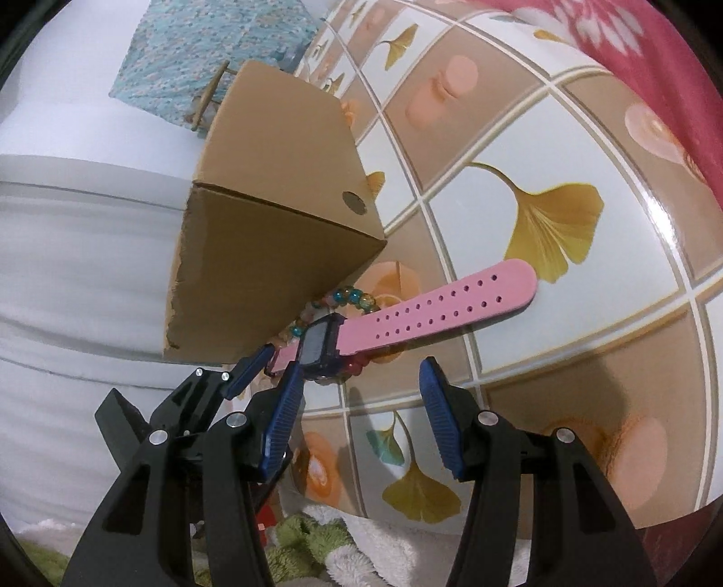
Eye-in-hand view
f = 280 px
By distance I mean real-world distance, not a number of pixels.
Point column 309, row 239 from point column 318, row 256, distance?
1.8 cm.

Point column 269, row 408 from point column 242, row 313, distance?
15.0 cm.

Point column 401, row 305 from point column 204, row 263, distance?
11.6 cm.

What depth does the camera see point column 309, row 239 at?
14.8 cm.

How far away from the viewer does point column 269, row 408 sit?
8.4 cm.

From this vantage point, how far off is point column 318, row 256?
16.5 cm.

